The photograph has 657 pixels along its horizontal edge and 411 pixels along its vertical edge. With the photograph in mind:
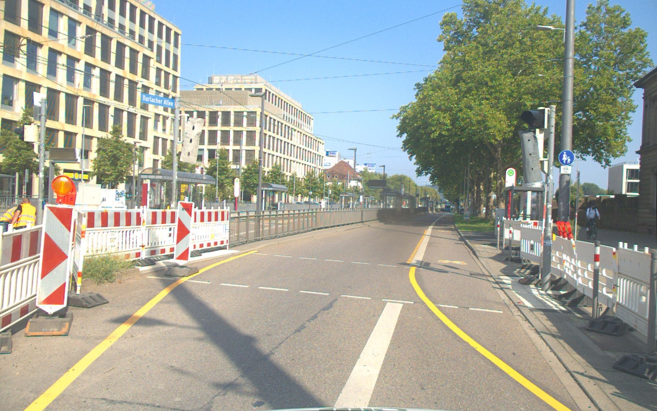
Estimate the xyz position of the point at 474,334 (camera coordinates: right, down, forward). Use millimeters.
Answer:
(1810, 1622, 7131)

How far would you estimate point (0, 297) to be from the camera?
5601 millimetres

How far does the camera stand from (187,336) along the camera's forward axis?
6482mm

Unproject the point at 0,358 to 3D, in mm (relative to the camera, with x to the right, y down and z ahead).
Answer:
(-3217, 1438, 5338)

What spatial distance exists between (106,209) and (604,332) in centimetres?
3213

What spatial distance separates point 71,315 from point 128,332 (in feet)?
2.32

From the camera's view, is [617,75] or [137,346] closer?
[137,346]

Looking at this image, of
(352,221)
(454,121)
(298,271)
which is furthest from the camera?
(454,121)

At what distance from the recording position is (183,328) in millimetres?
6829

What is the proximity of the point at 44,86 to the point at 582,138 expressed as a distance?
50.2 metres

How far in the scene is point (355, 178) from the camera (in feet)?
115

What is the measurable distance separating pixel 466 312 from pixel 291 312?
2.86 m

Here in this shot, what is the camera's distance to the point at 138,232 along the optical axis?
10.6 m

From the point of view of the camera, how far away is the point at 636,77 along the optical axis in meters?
39.3

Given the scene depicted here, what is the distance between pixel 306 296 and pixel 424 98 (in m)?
33.9

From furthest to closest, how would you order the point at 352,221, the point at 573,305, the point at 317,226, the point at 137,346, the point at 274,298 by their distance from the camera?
the point at 352,221 > the point at 317,226 > the point at 573,305 > the point at 274,298 > the point at 137,346

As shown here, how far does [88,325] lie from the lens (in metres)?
6.16

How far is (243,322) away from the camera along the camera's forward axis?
731 cm

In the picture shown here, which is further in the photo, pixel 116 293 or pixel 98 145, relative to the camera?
pixel 98 145

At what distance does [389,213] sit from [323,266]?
131ft

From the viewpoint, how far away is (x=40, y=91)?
5335 cm

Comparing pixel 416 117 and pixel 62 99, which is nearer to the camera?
pixel 416 117

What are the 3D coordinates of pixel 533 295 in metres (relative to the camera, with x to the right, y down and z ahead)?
(3.94, 1.75, 10.87)
